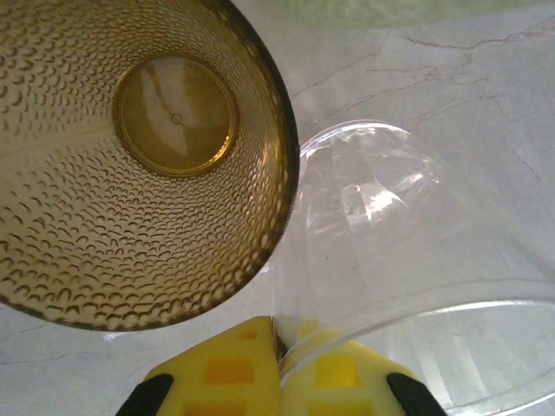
Check if the spot at x=443, y=213 is closer to camera than the spot at x=180, y=69.

no

Distance of the spot at x=233, y=179 from the lens in centimetres?

approximately 12.4 centimeters

Which object lies further away from the lens, the spot at x=414, y=171 or the spot at x=75, y=363?

the spot at x=75, y=363

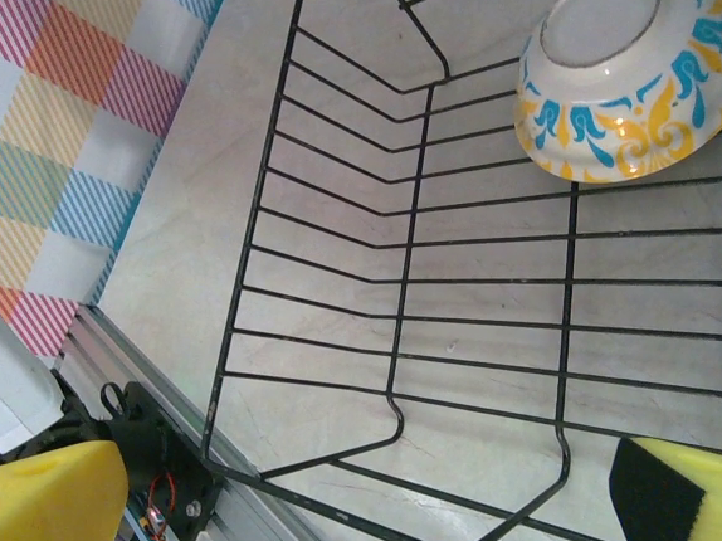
Check if the spot at x=508, y=320 is closer to camera than the spot at x=344, y=20.

yes

Distance of the spot at x=557, y=154 from the lens in centimetres?

approximately 27.0 centimeters

Which object lies further away from the lens, the spot at x=518, y=165 or the spot at x=649, y=474?

the spot at x=518, y=165

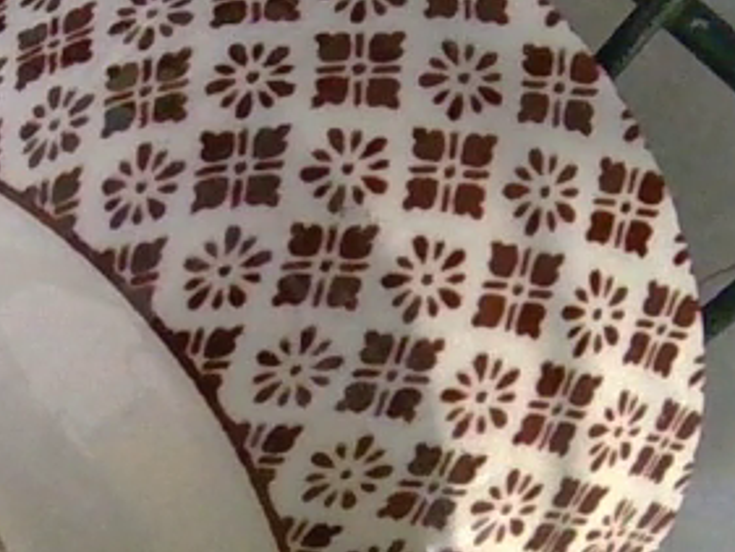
Check if the spot at x=694, y=100 is closer to camera than the spot at x=176, y=119.

no

Distance of the spot at x=634, y=519 from the lens in centimetres?

approximately 10.1 centimeters

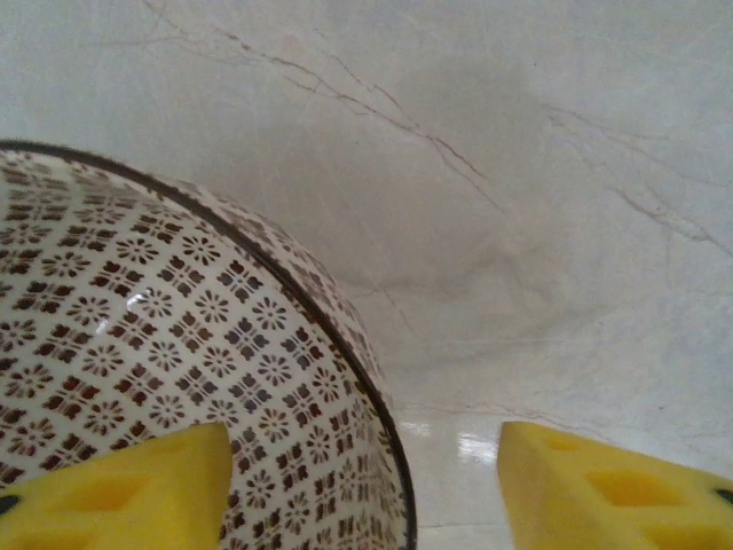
Check if the spot at x=203, y=458 is closer to camera than the spot at x=562, y=217.

yes

Distance of the spot at x=44, y=99 from the lens in centimetres?

approximately 12.6 centimeters

